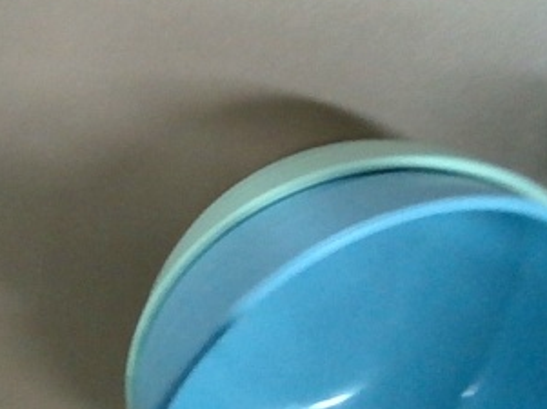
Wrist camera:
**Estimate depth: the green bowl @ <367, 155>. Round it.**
0.17 meters

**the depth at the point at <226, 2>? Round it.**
0.19 meters

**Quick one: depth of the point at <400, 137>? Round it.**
0.22 meters

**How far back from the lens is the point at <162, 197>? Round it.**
0.22 meters

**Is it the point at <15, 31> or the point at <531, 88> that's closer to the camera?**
the point at <15, 31>

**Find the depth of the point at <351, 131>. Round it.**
0.22 meters

